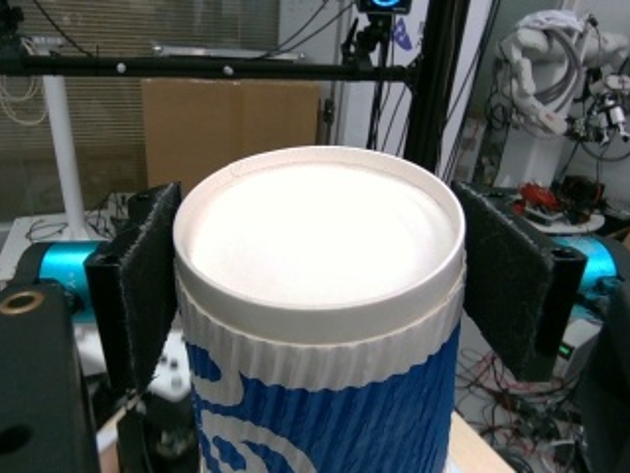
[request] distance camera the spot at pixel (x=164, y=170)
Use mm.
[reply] 1708 mm
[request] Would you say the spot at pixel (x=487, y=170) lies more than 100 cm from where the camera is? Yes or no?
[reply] Yes
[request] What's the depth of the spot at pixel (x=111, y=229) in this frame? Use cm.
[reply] 208 cm
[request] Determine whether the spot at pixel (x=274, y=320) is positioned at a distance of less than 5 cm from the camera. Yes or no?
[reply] No
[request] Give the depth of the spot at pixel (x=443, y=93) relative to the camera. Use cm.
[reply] 124 cm
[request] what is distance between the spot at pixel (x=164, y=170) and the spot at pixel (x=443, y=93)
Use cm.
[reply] 109 cm
